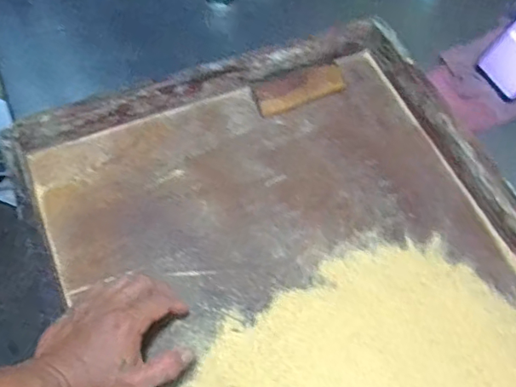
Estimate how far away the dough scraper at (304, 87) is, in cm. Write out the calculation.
Edge pixels: (255, 102), (342, 72)
True span ≈ 12.3 cm
Apparent span = √((342 - 255)² + (102 - 72)²) = 92 px
Focal length ≈ 510 px
Depth = focal length × true span / apparent span = 510 × 12.3 / 92 = 68.2 cm
